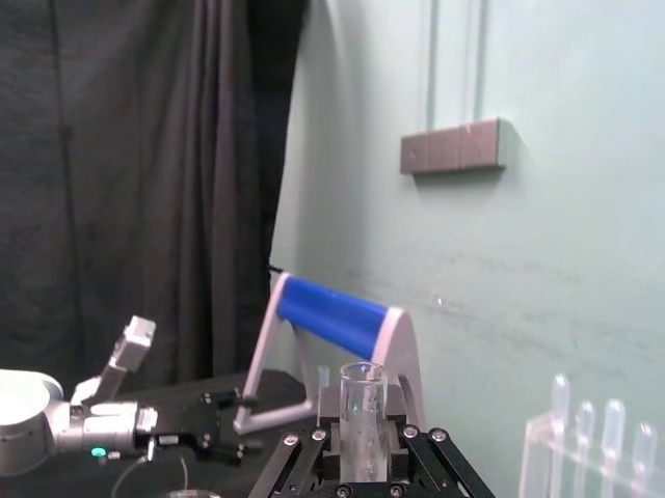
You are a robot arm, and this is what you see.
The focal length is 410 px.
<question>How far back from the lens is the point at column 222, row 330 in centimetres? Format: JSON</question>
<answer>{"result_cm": 104.8}</answer>
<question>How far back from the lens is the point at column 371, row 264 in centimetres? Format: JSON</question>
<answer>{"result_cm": 112.9}</answer>
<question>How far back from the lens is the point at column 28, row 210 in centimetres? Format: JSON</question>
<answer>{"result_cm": 110.0}</answer>
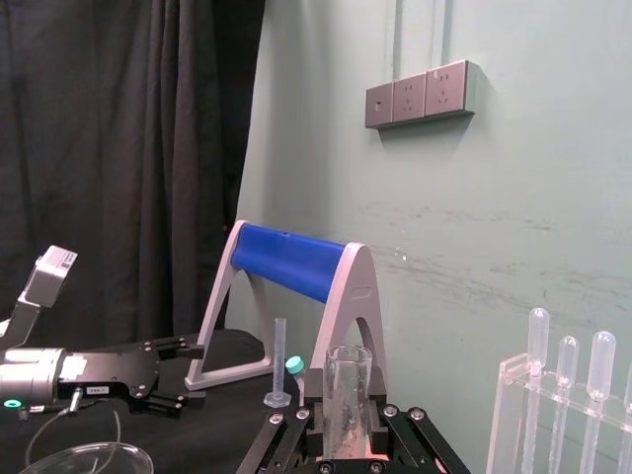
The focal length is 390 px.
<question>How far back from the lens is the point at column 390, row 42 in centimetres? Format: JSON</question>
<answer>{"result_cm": 87.1}</answer>
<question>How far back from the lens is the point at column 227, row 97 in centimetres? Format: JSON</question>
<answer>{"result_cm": 117.9}</answer>
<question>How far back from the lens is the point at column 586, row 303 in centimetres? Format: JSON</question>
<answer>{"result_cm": 57.3}</answer>
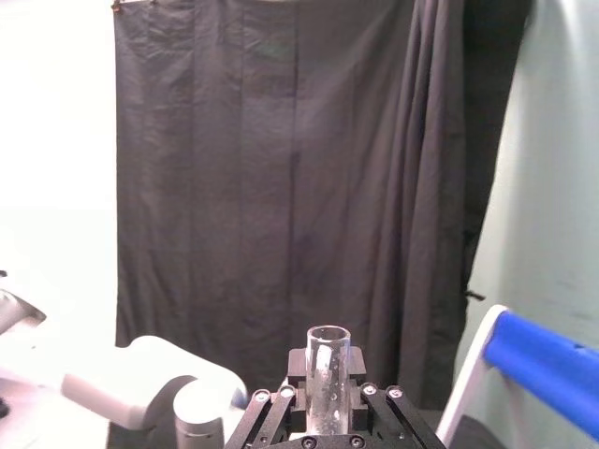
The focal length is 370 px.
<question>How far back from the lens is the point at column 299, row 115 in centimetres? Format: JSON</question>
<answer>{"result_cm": 121.3}</answer>
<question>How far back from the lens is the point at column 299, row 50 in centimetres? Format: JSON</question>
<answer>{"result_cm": 120.9}</answer>
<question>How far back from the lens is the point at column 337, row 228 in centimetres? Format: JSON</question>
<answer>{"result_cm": 121.4}</answer>
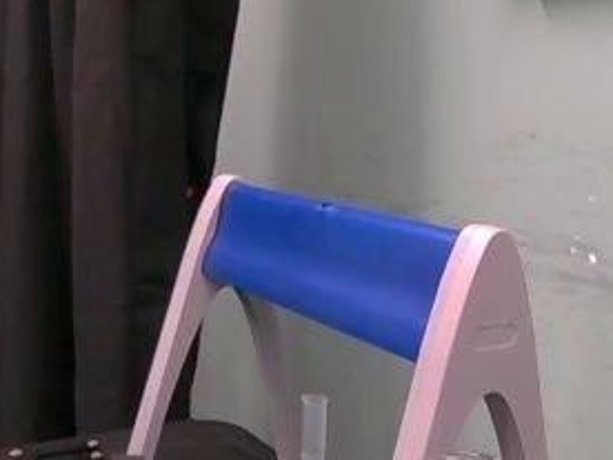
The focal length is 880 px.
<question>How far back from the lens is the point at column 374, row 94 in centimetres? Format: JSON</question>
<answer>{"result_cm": 116.1}</answer>
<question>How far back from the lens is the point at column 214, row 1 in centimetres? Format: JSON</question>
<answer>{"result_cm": 124.3}</answer>
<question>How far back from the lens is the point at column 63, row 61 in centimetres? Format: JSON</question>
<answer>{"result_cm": 105.2}</answer>
